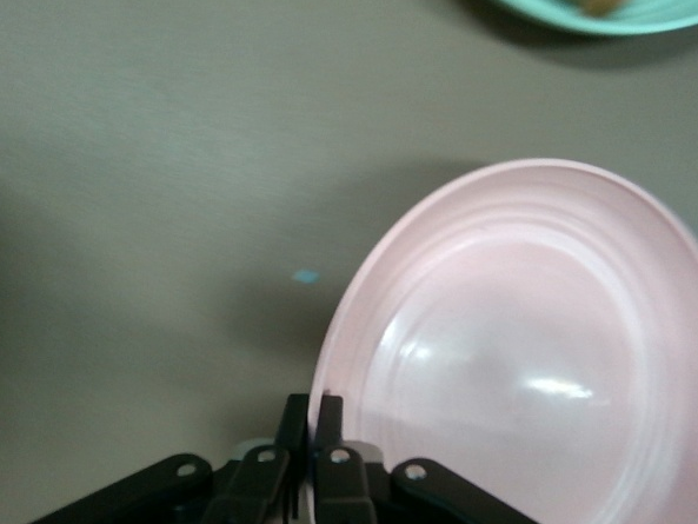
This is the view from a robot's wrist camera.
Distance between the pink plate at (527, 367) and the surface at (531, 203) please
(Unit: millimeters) 69
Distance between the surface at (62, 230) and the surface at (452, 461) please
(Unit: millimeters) 195
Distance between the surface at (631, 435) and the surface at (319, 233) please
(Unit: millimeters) 160
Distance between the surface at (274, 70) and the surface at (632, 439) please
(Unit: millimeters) 223
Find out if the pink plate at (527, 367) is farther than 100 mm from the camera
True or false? True
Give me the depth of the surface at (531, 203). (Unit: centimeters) 17.3
